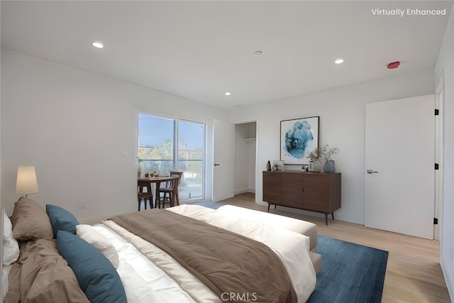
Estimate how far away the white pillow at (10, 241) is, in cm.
146.6
